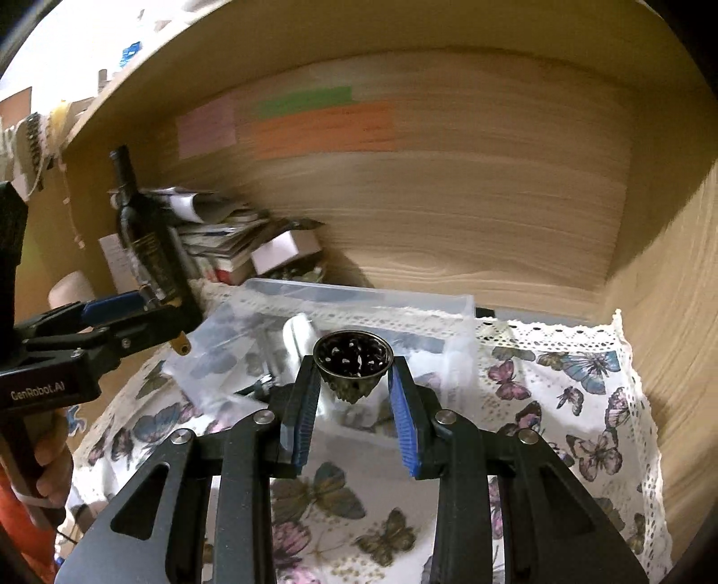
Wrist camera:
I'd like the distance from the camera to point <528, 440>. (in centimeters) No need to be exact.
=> Approximately 6 cm.
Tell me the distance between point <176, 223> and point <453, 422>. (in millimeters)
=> Around 400 mm, point to point.
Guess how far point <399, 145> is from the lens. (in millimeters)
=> It's 293 mm away.
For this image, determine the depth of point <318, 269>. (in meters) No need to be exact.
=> Approximately 0.37 m.
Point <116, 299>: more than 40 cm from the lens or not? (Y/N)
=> N
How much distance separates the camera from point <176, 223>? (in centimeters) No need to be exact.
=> It's roughly 32 cm from the lens.
